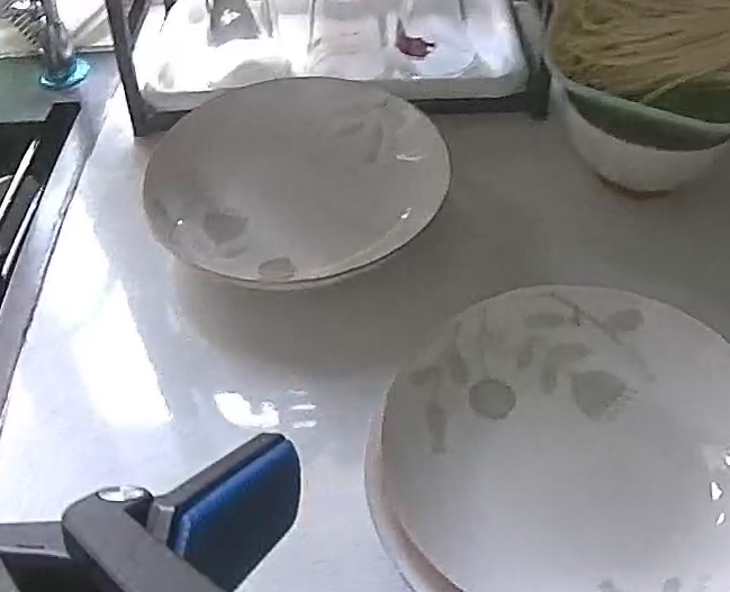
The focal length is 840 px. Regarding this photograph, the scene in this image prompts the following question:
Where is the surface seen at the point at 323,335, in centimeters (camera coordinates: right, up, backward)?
(-2.3, -2.1, -45.8)

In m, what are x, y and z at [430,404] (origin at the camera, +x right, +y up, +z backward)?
(0.030, -0.051, -0.398)

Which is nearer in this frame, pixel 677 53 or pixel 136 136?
pixel 677 53

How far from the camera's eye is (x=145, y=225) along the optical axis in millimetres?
521

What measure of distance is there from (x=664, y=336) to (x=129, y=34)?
1.260 ft

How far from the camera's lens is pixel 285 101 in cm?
55.4

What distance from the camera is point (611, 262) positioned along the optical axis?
0.486 m

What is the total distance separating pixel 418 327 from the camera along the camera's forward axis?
0.459 metres

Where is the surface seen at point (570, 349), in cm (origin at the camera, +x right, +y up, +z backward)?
(10.3, -2.8, -41.8)

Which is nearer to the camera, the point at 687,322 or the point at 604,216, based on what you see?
the point at 687,322

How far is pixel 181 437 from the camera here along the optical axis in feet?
1.364

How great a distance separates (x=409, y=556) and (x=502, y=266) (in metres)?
0.202

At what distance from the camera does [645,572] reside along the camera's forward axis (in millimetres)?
349

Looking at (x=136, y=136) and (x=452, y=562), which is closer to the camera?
(x=452, y=562)

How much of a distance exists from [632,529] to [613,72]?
262 millimetres

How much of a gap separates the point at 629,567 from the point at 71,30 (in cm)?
56.9

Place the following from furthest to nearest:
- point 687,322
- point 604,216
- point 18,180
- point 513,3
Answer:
point 513,3 → point 18,180 → point 604,216 → point 687,322

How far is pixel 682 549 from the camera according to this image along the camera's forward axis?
35.4cm

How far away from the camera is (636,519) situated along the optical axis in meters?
0.368

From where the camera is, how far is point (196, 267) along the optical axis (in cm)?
44.9

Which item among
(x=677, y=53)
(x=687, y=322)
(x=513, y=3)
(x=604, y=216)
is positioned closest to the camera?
(x=687, y=322)

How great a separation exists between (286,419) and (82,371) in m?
0.121

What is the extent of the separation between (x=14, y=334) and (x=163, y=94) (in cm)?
20.6
